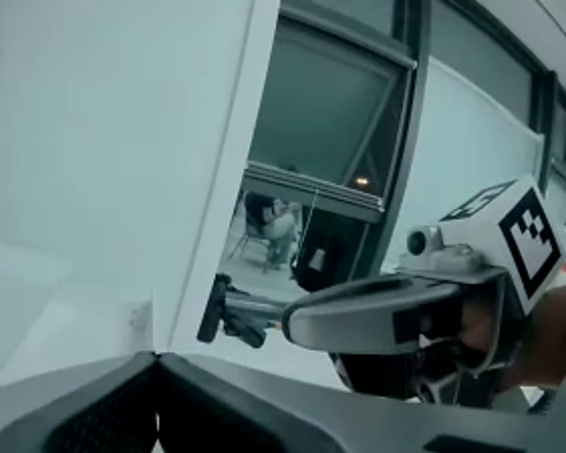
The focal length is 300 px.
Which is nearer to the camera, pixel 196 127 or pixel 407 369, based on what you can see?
pixel 407 369

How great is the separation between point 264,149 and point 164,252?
0.696 meters

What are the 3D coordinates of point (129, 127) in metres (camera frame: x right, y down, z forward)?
(-0.479, -0.329, 0.873)

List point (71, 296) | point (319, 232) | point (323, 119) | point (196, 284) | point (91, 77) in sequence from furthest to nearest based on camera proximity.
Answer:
point (319, 232) > point (323, 119) > point (196, 284) > point (91, 77) > point (71, 296)

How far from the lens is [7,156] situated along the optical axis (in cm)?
70.4

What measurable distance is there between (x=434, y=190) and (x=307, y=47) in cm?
107.3

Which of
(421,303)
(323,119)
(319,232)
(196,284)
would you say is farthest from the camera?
(319,232)

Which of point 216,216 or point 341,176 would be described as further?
point 341,176

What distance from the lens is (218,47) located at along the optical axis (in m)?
0.945

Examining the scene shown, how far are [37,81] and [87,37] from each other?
0.232 metres

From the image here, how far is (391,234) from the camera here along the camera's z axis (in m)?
1.738

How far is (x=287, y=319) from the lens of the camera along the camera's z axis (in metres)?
0.188

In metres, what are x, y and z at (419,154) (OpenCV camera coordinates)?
(0.768, -0.379, 1.748)

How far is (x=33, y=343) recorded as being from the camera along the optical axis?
462 millimetres

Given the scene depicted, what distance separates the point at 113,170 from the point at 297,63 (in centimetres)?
101.7

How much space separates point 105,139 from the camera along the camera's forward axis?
846mm

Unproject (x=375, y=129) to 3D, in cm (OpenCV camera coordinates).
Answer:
(51.0, -49.8, 168.0)

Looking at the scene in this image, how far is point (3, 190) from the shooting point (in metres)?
0.721

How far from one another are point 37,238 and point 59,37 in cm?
72.2

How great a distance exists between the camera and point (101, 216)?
2.937 feet

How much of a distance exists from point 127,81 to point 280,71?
0.776 m

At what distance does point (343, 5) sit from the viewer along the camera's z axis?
4.981 ft

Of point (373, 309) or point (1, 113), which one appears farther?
point (1, 113)
